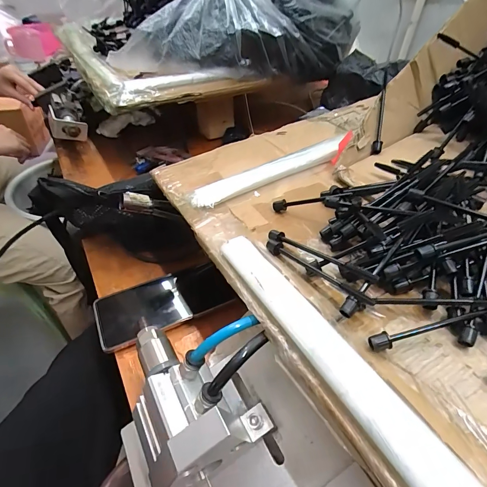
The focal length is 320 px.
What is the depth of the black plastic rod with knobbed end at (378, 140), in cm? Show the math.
Edges: (387, 66), (371, 155)
Actual size ~ 10.2 cm
Size in the image = sqrt((387 - 371)**2 + (155 - 66)**2) = 90 px
Depth = focal length * actual size / size in the image = 320 * 10.2 / 90 = 36.3 cm
